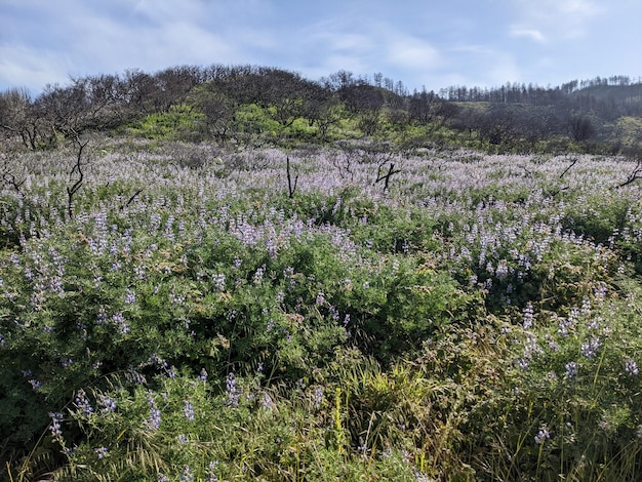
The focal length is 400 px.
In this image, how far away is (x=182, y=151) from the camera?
21.6m

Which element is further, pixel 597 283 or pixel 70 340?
pixel 597 283

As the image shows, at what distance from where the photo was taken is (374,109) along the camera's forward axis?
58.7 metres

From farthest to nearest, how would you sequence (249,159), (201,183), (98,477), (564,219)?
(249,159)
(201,183)
(564,219)
(98,477)

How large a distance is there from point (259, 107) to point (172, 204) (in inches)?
1883

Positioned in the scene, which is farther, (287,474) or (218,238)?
(218,238)

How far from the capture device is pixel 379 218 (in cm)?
816

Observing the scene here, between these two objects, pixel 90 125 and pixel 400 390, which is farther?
pixel 90 125

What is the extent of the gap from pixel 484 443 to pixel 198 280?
3.12 m

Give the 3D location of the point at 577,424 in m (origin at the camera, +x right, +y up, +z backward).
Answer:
(1.89, -1.35, -2.92)

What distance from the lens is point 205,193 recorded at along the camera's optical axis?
33.1 ft

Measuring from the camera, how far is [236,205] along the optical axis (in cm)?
838

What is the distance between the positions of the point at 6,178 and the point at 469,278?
11084 millimetres

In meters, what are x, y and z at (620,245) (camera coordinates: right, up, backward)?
(5.22, -0.08, -6.90)

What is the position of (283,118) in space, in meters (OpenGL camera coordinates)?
(-4.47, 14.62, -47.28)

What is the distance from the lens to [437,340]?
4.43 m

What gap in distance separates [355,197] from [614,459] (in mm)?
7095

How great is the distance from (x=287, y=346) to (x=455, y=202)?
7.09m

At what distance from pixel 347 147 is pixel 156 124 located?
2442 cm

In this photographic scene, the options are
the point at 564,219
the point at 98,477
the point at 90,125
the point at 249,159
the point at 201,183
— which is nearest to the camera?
the point at 98,477

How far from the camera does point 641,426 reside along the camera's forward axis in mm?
2619

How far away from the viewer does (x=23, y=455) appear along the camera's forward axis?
317 cm

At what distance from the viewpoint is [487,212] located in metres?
8.41
